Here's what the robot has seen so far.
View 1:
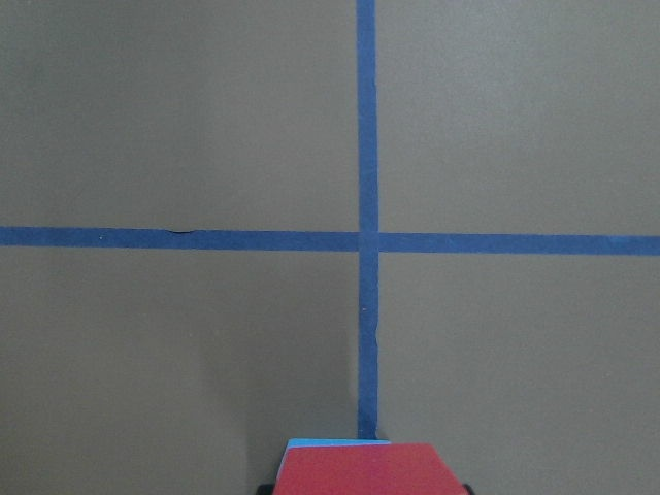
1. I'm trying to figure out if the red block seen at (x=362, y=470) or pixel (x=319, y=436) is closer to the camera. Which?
red block seen at (x=362, y=470)
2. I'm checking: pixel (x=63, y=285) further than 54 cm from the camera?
no
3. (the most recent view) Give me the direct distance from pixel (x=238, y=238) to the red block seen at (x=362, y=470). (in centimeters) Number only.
12.8
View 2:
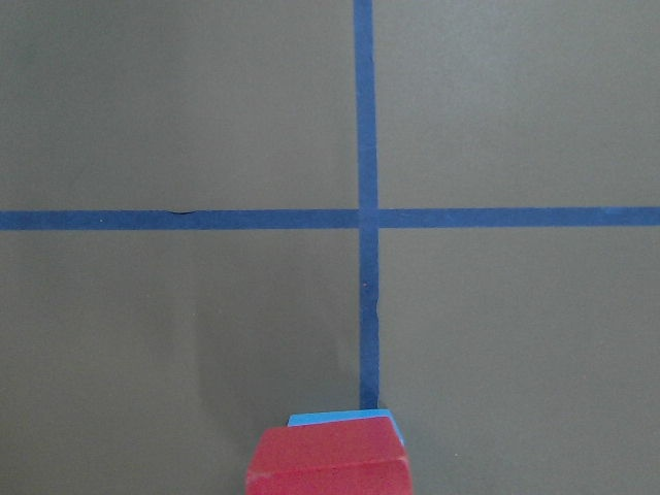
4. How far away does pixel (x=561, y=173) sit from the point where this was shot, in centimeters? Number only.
24.8
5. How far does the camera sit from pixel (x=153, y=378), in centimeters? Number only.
24.0
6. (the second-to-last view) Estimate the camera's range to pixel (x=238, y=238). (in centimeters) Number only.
24.3
